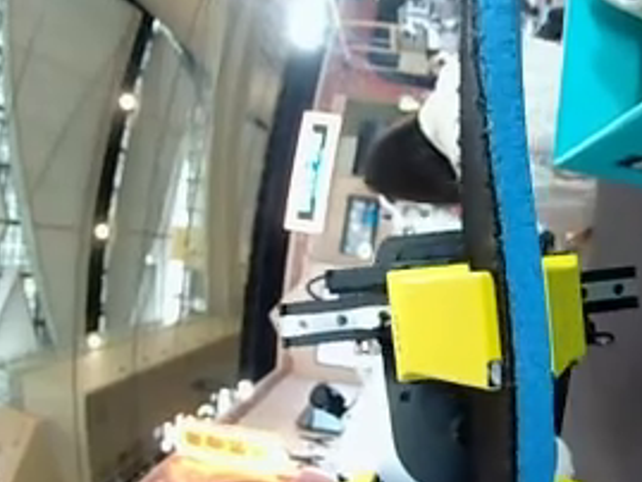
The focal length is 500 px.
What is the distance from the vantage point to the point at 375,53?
233.43 inches

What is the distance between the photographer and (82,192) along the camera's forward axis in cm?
543.7

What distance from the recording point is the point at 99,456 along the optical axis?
208.56 inches

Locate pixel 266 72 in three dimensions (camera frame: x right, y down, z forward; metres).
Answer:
(-0.846, -2.290, 6.671)

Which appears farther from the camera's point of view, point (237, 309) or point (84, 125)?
point (237, 309)

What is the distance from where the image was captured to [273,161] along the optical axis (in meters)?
7.049

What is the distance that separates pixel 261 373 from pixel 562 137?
281.68 inches

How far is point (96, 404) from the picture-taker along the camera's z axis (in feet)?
17.845

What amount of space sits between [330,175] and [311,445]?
3530 mm

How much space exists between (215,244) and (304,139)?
1894mm

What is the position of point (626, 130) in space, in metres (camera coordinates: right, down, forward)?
(0.226, -0.092, 0.327)

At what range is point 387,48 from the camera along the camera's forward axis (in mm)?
5859

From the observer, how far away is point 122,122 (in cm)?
584.7

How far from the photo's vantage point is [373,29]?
582.1 cm

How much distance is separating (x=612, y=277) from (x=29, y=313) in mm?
5828

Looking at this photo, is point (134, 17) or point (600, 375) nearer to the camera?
point (600, 375)

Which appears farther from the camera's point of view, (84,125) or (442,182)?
(84,125)
